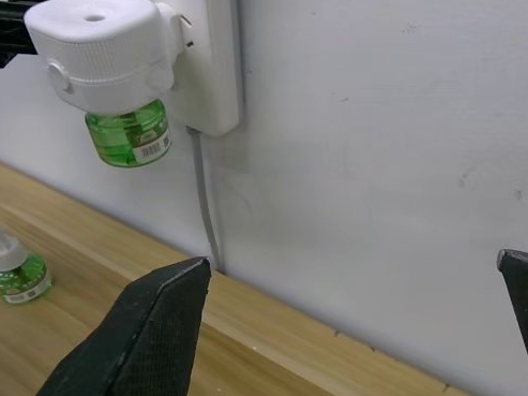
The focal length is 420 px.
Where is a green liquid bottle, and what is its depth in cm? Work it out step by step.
Pixel: (130, 140)
Edges: (94, 144), (167, 129)
Apparent size = √((167 - 94)² + (144 - 129)²) = 75 px
Physical size ≈ 4.0 cm
Depth = focal length · physical size / apparent size = 420 · 4.0 / 75 = 22.4 cm
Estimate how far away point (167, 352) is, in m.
0.074
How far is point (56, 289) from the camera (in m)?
0.398
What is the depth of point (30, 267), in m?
0.386
